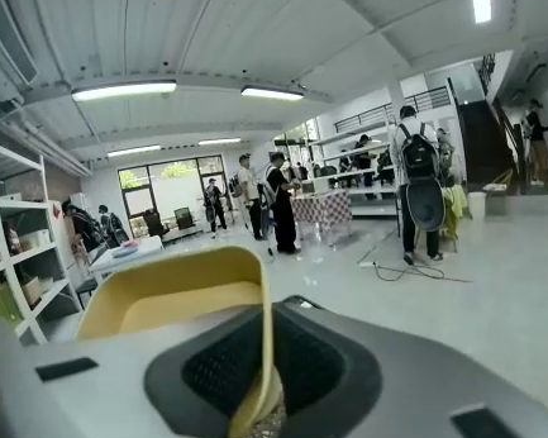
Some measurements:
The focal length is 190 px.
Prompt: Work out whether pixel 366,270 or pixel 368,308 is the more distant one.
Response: pixel 366,270

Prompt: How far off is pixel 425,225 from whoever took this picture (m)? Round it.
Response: 1.5

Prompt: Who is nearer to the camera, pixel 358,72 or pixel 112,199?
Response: pixel 358,72

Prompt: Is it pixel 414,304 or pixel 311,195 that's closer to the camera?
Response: pixel 414,304

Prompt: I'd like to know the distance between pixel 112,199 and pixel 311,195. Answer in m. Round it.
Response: 5.2

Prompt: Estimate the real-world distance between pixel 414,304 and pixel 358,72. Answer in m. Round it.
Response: 3.9

